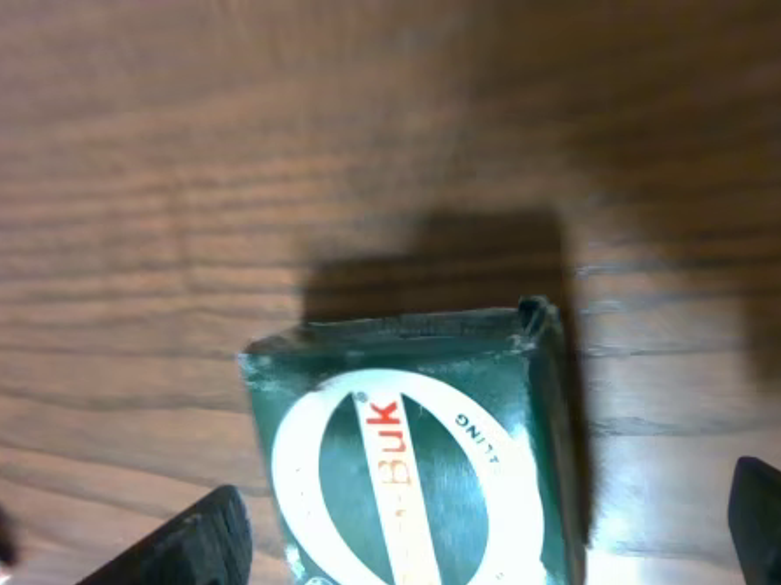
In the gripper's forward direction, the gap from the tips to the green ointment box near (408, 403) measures 1.5 cm.
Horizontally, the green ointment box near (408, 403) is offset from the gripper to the left.
